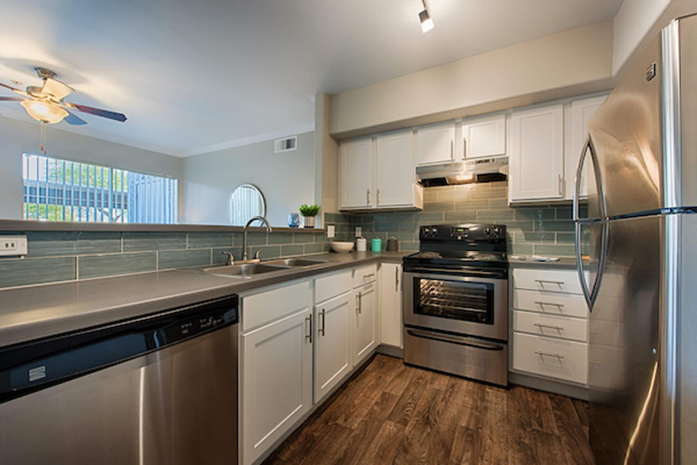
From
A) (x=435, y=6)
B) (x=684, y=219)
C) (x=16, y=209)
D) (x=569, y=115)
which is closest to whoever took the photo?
(x=684, y=219)

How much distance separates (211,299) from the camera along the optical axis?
1.04 meters

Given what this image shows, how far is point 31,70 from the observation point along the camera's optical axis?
273cm

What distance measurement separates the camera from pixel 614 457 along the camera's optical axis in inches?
41.2

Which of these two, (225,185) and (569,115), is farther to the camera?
(225,185)

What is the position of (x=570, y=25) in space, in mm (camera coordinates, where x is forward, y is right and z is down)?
(1913, 1563, -1461)

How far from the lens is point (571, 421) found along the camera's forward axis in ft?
5.39

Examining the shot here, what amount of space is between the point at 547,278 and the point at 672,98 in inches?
58.6

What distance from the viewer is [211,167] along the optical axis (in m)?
5.29

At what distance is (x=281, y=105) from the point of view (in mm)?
3363

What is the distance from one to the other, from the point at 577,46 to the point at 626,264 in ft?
6.12

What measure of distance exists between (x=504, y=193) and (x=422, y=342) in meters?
1.58

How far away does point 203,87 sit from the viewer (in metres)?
2.94

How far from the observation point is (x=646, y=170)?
0.81 meters

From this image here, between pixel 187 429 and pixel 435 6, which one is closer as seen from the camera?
pixel 187 429

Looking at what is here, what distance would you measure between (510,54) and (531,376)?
97.2 inches

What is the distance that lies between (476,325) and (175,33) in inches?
126

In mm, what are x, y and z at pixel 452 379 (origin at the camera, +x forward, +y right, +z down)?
(2104, 809, 1142)

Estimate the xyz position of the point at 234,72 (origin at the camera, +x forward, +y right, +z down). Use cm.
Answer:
(259, -109, -153)

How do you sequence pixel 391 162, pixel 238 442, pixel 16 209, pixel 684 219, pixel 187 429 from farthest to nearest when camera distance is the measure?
pixel 16 209 → pixel 391 162 → pixel 238 442 → pixel 187 429 → pixel 684 219

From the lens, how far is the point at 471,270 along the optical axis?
2.07 meters

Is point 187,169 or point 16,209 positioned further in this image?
point 187,169

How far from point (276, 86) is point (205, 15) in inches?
39.5
